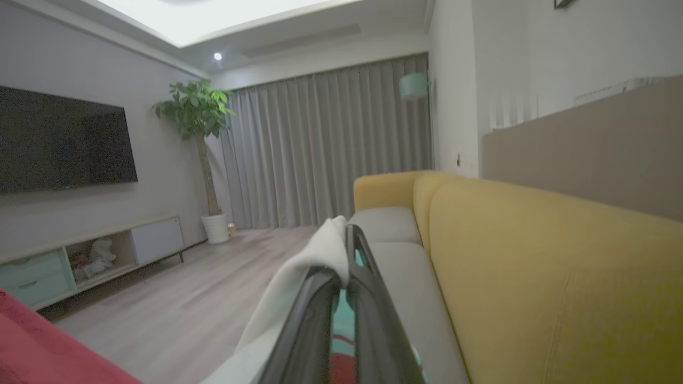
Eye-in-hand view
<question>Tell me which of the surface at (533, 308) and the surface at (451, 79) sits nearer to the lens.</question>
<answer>the surface at (533, 308)</answer>
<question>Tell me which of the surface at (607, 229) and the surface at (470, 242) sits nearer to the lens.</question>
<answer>the surface at (607, 229)</answer>
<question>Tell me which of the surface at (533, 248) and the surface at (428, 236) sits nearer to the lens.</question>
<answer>the surface at (533, 248)</answer>
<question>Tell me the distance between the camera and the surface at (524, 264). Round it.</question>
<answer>39 cm</answer>
